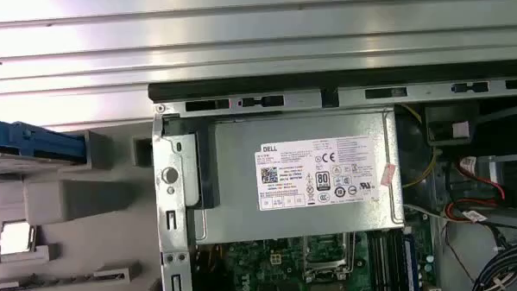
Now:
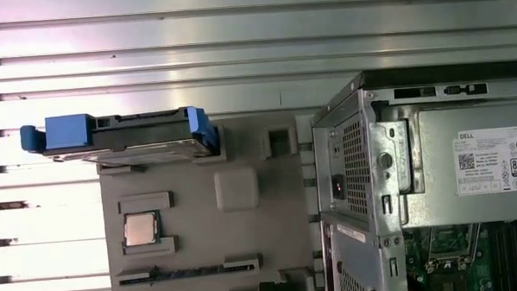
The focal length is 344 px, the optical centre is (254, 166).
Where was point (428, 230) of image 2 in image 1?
[303, 239]
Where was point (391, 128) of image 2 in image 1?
[178, 142]
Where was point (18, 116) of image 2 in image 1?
out of view
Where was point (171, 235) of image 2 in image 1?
[49, 243]
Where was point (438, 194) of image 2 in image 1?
[236, 209]
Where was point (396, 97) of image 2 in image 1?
[188, 109]
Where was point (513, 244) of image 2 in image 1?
[393, 254]
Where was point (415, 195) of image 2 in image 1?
[211, 210]
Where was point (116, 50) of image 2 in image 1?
[1, 57]
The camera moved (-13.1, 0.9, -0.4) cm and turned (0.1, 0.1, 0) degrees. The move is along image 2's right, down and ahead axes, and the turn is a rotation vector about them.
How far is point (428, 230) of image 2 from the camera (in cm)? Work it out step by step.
Same point in image 1: (303, 239)
Lens distortion: small
Without the rotation = (303, 239) rotated by (-0.1, -0.1, 0) degrees = (302, 240)
Shift in x = 302 - 428 = -126 px
Pixels from centre = 302 - 254 = 48 px
Depth = (focal length * move right - pixels from centre * move ahead) / shift = (344 * (-13.1) - 48 * (-0.4)) / (-126) = (-4506.4 - (-19.2)) / (-126) = -4487.2 / (-126) = 35.6 cm
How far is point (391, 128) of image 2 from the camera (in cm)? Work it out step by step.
Same point in image 1: (178, 142)
Lens distortion: small
Without the rotation = (178, 142) rotated by (-0.1, -0.1, 0) degrees = (177, 143)
Shift in x = 177 - 391 = -214 px
Pixels from centre = 177 - 254 = -77 px
Depth = (focal length * move right - pixels from centre * move ahead) / shift = (344 * (-13.1) - (-77) * (-0.4)) / (-214) = (-4506.4 - 30.8) / (-214) = -4537.2 / (-214) = 21.2 cm
